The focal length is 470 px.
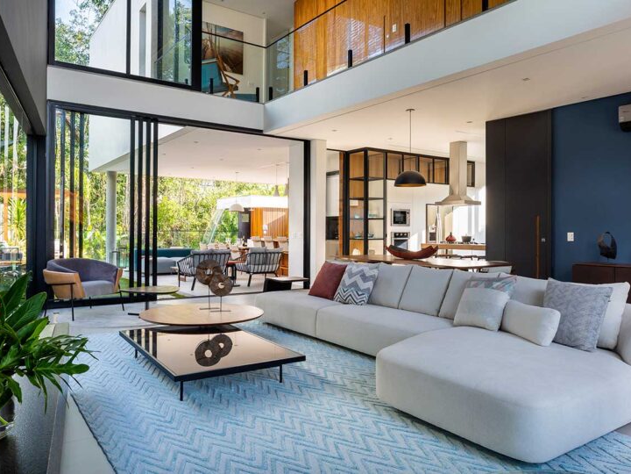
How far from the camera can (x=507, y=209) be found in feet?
23.5

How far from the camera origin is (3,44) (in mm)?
2916

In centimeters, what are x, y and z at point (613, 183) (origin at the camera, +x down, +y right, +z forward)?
(-67, 375, 595)

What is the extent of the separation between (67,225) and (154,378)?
3.93 m

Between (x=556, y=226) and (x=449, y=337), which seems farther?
(x=556, y=226)

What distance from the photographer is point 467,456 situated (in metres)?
2.39

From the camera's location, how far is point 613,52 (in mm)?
4481

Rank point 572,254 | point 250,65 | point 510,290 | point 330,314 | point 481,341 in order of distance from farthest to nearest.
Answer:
point 250,65 > point 572,254 > point 330,314 > point 510,290 > point 481,341

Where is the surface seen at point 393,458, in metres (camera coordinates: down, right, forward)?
(1.10, 0.39, 2.36)

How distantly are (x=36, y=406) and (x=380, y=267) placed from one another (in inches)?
142

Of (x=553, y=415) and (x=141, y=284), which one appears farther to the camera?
(x=141, y=284)

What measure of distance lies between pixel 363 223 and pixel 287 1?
4.74 m

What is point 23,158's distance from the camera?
5271mm

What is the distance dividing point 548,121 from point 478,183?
5.23 meters

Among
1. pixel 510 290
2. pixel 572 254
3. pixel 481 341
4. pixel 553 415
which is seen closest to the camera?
pixel 553 415

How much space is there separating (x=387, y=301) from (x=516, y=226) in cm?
339

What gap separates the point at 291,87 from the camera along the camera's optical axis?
26.8ft

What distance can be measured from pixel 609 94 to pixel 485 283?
12.5 ft

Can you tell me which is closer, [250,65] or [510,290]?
[510,290]

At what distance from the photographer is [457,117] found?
7.10 m

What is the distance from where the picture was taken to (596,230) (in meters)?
6.14

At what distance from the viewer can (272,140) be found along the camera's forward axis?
357 inches

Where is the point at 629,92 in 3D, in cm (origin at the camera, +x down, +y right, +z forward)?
(-175, 382, 575)
